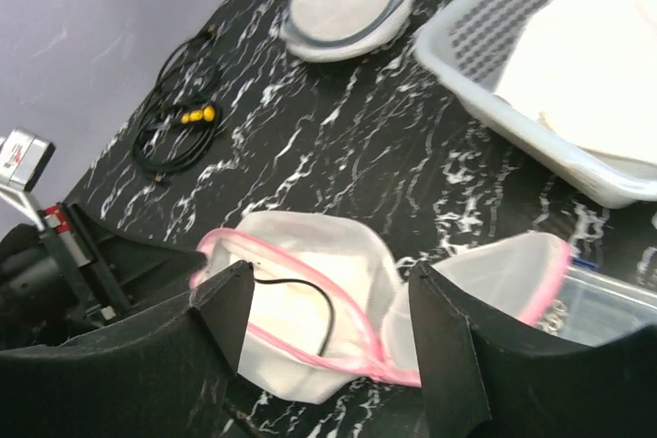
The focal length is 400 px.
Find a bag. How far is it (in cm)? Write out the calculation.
Location: (328, 287)
Endpoints: (285, 211), (316, 402)
Apparent size = sqrt((316 - 285)^2 + (402 - 211)^2) = 193 px
True size: about 17.2 cm
Distance = focal length * true size / apparent size = 400 * 17.2 / 193 = 35.6 cm
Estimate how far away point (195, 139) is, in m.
0.59
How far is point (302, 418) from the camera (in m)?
0.37
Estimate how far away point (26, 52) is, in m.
0.56
